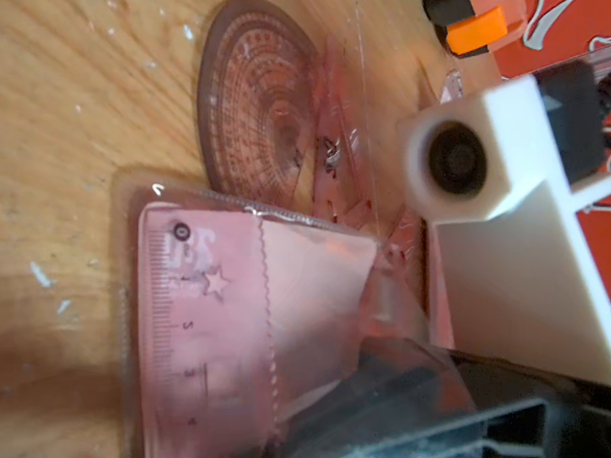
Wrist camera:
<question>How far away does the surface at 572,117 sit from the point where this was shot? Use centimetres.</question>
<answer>It's 15.0 cm away.</answer>
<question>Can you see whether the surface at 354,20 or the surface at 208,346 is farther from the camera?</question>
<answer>The surface at 354,20 lies farther out.</answer>
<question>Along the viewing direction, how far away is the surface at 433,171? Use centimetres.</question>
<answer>The depth is 14.0 cm.</answer>
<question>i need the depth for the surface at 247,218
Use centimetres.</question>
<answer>It's about 13.0 cm away.</answer>
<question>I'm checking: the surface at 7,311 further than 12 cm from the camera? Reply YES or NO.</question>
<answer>NO</answer>
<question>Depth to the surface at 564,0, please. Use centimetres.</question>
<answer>Somewhere near 69.2 cm.</answer>
